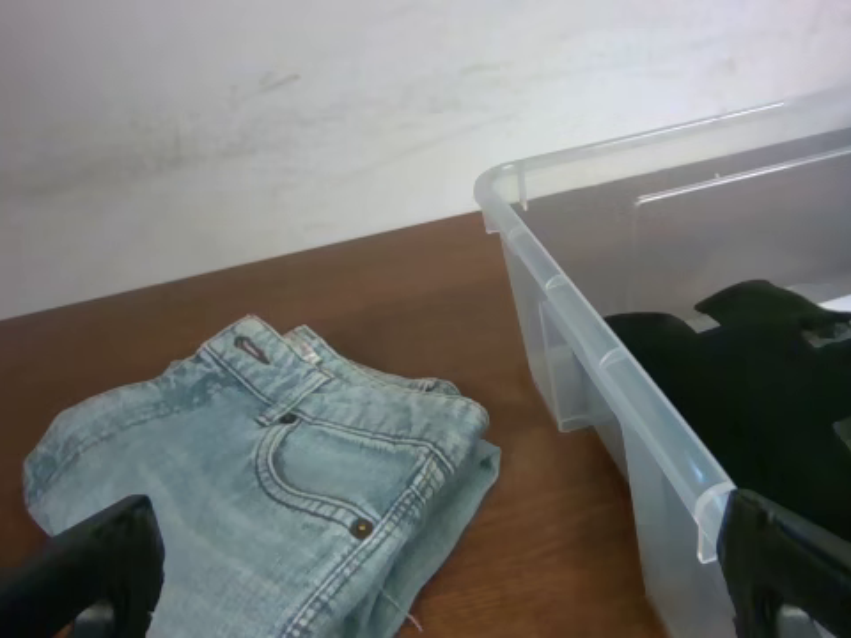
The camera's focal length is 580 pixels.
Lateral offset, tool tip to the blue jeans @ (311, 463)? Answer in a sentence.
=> The side offset from the fingertips to the blue jeans @ (311, 463) works out to 70 mm left.
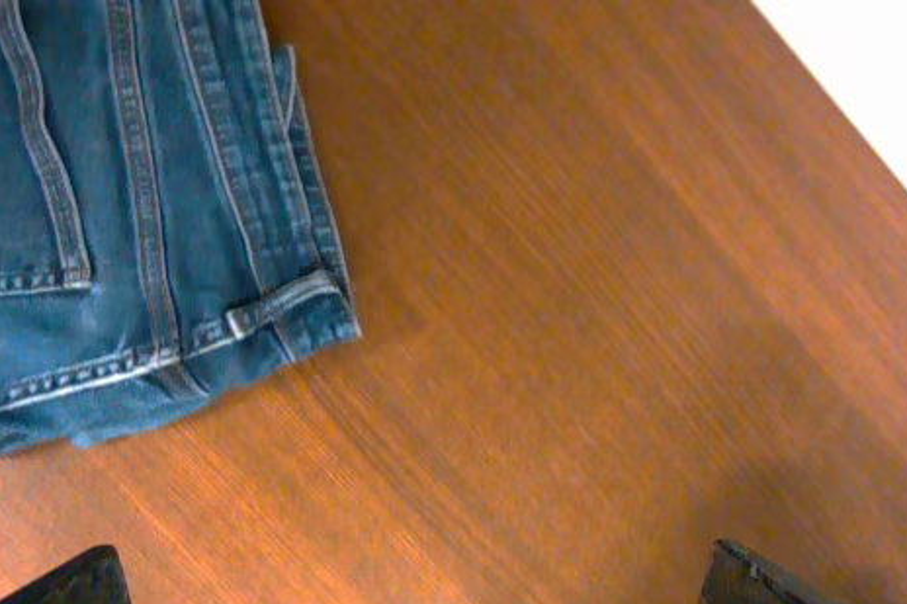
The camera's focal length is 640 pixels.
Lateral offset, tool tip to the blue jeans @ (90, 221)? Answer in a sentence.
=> The side offset from the fingertips to the blue jeans @ (90, 221) works out to 155 mm left.
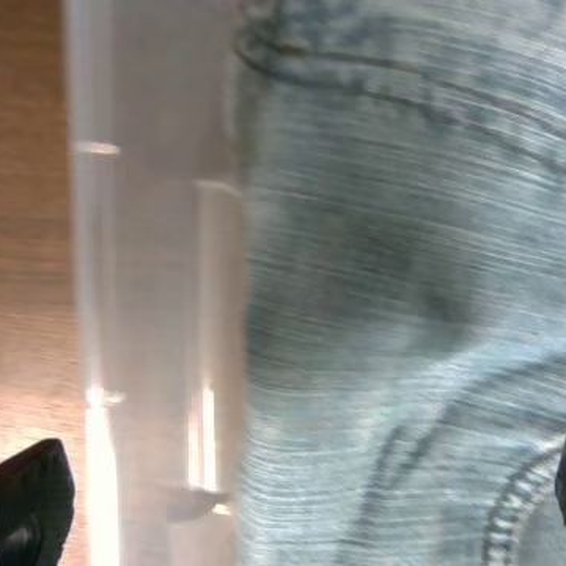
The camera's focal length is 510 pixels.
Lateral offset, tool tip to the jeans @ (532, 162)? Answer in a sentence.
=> The side offset from the fingertips to the jeans @ (532, 162) works out to 86 mm right.
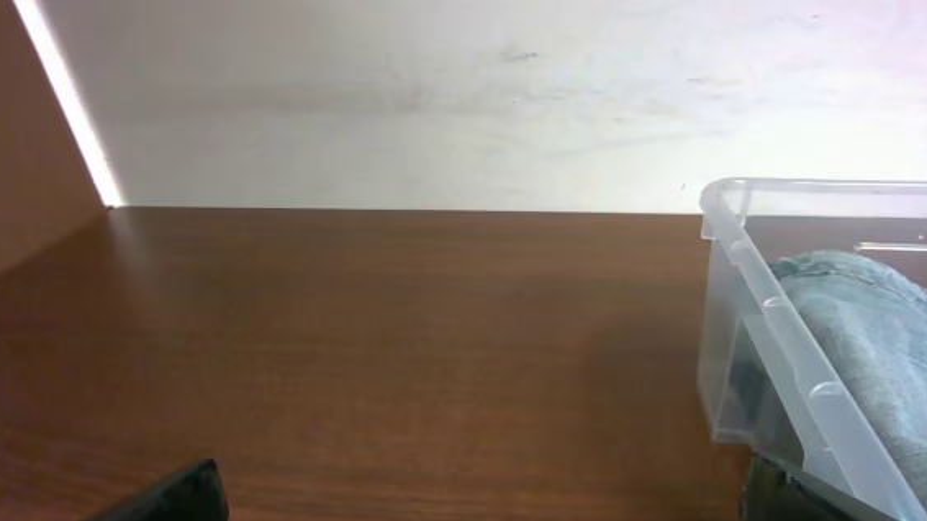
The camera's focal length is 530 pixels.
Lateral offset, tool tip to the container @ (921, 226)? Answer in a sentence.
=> The side offset from the fingertips to the container @ (921, 226) works out to 262 mm right.
